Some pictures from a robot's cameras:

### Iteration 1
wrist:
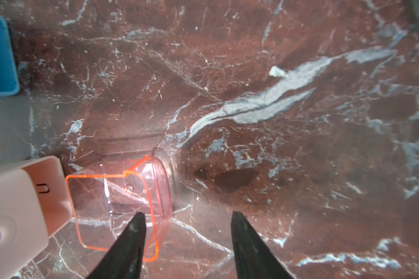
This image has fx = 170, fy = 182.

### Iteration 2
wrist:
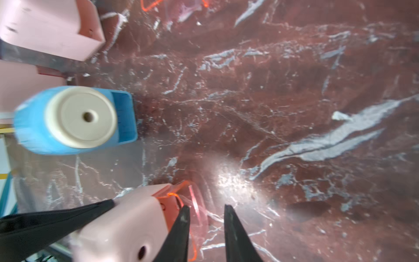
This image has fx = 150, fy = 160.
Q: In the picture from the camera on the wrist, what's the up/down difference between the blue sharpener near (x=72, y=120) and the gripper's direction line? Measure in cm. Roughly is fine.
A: up by 4 cm
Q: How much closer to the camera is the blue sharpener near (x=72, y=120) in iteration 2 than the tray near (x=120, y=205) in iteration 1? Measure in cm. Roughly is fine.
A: 3 cm
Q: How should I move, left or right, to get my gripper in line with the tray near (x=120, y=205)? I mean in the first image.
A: left
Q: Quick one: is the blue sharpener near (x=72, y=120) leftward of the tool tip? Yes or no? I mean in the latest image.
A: yes
